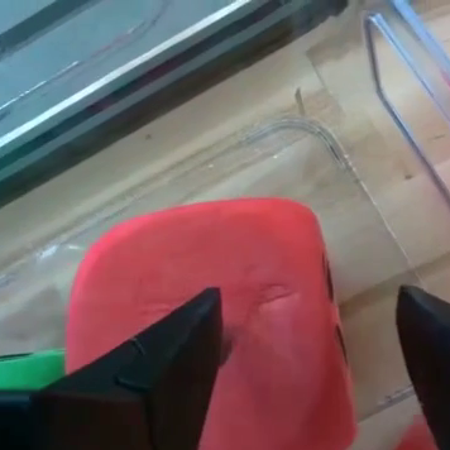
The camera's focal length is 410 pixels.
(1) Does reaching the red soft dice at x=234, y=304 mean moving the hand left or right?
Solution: Left.
